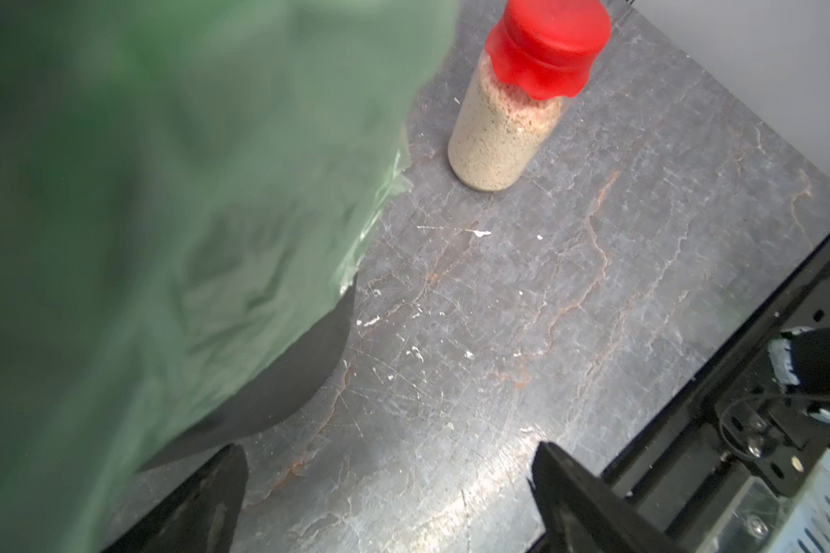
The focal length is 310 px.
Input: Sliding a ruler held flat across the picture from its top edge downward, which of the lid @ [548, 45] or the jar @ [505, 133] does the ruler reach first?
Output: the lid
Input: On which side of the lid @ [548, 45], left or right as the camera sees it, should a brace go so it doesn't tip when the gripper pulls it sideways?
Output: left
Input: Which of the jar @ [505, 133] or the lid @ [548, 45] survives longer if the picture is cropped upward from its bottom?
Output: the lid
